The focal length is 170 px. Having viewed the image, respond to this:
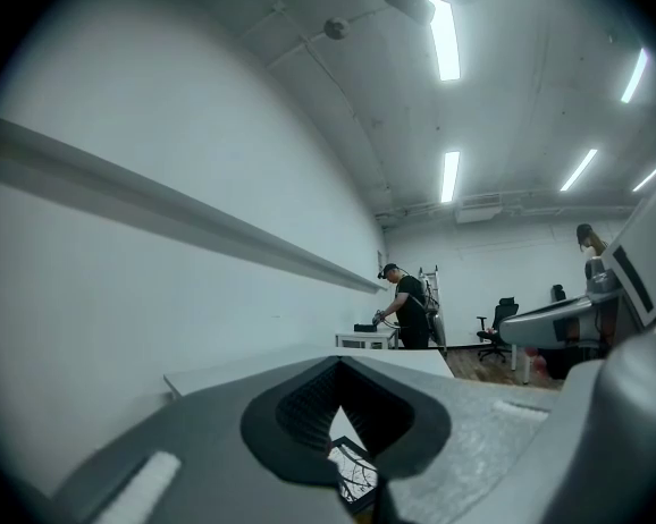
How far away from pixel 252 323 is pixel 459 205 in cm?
375.5

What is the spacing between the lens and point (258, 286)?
39.66 inches

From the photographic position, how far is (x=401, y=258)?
145.39 inches

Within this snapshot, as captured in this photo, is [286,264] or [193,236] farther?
[286,264]

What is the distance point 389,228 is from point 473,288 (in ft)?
7.585

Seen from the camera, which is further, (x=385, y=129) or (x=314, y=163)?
(x=385, y=129)

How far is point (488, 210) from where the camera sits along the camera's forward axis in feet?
8.097

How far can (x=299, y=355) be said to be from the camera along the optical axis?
92.0cm

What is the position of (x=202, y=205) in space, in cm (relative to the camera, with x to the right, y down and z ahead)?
(-56.1, -25.6, 65.8)

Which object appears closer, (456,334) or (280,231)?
(280,231)

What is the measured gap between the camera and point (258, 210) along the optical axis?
2.985ft

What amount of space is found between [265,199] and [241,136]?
0.414 meters

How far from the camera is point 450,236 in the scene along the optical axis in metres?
3.220

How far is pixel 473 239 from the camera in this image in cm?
293.9

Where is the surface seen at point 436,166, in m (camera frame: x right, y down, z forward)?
(1.749, -1.600, 2.307)

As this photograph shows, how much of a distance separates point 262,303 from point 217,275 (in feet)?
1.093

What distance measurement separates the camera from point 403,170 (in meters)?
2.493
